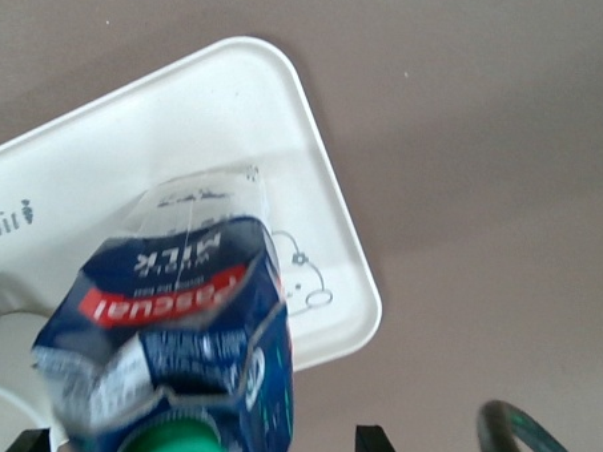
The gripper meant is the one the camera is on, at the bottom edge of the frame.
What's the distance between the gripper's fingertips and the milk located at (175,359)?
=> roughly 4.1 cm
